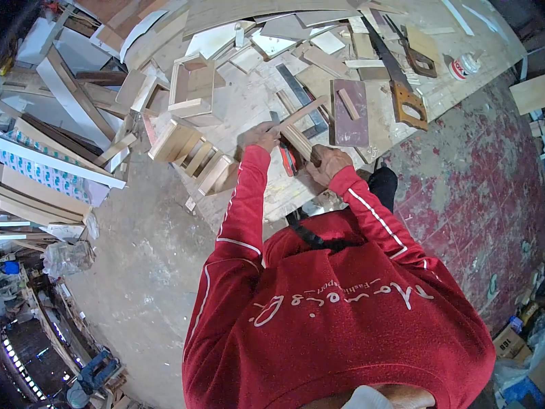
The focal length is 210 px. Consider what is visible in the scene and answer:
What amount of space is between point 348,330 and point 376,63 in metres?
0.678

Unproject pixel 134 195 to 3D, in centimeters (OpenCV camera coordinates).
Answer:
(-118.7, -9.0, 151.9)

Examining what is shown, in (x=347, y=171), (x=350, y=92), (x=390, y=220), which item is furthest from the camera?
(x=350, y=92)

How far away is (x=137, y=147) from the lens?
4.783 ft

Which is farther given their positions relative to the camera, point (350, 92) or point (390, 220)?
point (350, 92)

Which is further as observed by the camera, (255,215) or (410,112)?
(410,112)

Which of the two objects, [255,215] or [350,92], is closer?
[255,215]

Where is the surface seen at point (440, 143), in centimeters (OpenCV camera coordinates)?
(111.3, -42.1, 102.0)

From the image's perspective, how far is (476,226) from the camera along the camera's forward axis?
1022 mm

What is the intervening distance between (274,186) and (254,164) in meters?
0.166

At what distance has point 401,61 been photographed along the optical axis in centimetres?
46.3

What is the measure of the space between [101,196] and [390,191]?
89.28 inches

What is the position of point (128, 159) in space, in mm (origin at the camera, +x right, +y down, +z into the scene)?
(-1256, -399, 1479)

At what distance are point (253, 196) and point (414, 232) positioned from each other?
1.173 m

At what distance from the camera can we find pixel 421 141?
1.035 m

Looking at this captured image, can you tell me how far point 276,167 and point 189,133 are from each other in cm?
27.0

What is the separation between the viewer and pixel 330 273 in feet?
0.903

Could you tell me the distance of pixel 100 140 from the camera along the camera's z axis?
4.643 ft

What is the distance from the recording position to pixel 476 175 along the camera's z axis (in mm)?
981

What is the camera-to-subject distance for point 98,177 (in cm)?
144.8

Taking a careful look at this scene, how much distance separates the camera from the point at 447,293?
18.9 cm

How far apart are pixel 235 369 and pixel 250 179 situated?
1.115 ft

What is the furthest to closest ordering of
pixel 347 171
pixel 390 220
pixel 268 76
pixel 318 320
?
1. pixel 268 76
2. pixel 347 171
3. pixel 390 220
4. pixel 318 320
